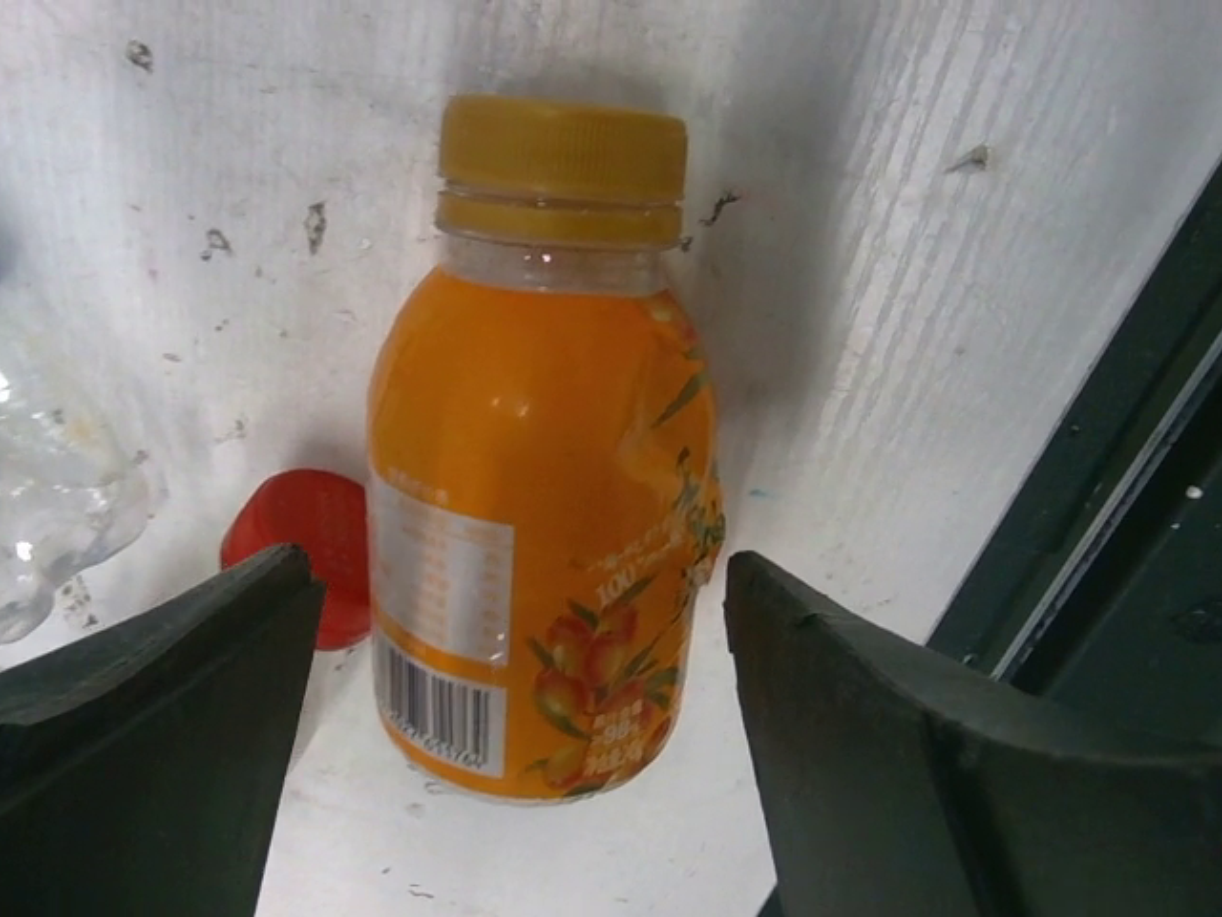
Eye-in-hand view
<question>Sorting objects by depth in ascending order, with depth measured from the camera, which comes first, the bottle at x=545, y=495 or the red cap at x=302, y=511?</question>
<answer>The bottle.</answer>
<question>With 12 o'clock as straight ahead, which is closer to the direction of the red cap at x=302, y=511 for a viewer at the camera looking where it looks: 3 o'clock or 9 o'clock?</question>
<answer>9 o'clock.</answer>
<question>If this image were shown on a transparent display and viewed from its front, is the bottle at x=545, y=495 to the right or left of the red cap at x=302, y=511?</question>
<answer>Right.</answer>
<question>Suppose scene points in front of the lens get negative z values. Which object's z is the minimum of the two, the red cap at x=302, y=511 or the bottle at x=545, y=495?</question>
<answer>The red cap.</answer>
